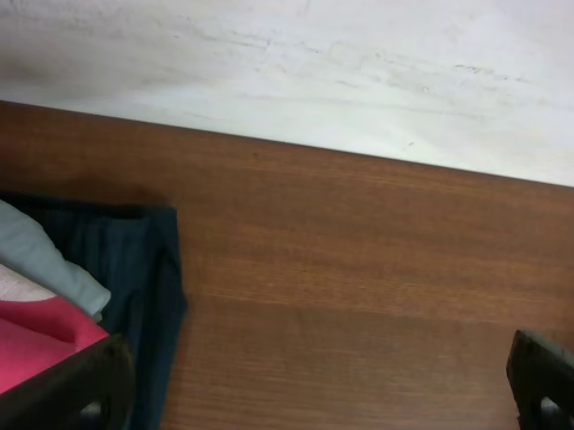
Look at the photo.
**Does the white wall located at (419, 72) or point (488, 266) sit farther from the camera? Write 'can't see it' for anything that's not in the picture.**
point (488, 266)

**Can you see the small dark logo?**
no

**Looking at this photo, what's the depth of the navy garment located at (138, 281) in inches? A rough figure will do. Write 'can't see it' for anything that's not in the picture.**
12 inches

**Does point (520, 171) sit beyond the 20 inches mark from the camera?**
no

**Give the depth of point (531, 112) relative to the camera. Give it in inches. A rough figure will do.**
11 inches

